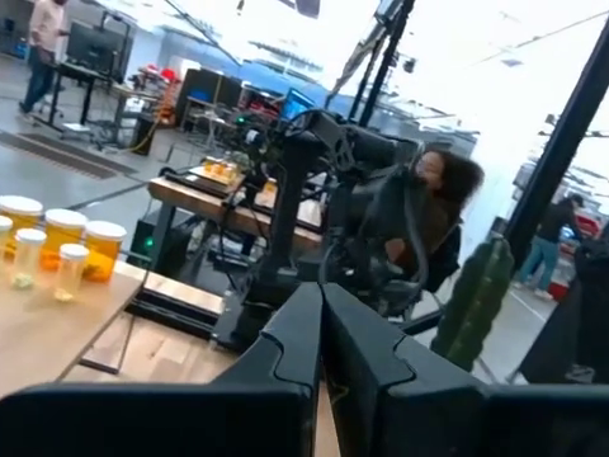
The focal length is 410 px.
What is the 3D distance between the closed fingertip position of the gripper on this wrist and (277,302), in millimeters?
614

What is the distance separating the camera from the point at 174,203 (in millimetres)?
1730

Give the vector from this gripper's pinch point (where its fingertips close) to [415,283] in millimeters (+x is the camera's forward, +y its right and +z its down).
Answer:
(370, 122, 44)

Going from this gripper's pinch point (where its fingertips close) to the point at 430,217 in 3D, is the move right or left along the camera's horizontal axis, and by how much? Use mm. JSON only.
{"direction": "right", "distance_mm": 143}

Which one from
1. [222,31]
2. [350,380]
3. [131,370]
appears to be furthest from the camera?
[222,31]

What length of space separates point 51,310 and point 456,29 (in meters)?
5.292

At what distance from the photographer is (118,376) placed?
1.842 ft

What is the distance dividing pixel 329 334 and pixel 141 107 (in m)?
5.780

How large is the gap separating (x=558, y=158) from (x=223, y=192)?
1454 mm

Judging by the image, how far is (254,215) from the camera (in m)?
1.765

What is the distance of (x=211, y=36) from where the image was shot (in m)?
4.897

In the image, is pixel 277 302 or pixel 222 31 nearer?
pixel 277 302

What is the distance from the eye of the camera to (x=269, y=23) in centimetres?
476.0

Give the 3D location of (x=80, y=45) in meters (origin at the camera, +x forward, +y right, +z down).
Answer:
(4.868, -2.720, -2.226)

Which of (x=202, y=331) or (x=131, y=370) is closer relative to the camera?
(x=131, y=370)

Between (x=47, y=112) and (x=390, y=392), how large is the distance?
6.330m

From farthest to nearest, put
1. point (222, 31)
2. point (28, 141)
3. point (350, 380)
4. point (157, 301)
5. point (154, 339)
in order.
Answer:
point (222, 31)
point (28, 141)
point (157, 301)
point (154, 339)
point (350, 380)

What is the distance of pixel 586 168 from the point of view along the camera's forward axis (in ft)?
15.854

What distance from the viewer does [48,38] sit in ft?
15.365

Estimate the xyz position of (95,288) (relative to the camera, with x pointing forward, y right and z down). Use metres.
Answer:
(0.474, -0.247, 0.071)

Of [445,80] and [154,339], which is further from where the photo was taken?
[445,80]

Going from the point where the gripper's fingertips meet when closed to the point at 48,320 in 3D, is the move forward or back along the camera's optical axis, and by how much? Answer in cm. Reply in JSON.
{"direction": "forward", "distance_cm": 28.0}

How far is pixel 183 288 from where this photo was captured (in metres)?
0.868

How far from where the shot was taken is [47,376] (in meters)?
0.327

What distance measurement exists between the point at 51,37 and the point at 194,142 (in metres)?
2.010

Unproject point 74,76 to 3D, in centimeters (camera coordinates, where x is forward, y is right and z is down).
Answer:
(503.4, -289.4, -190.4)

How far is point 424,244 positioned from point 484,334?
178 millimetres
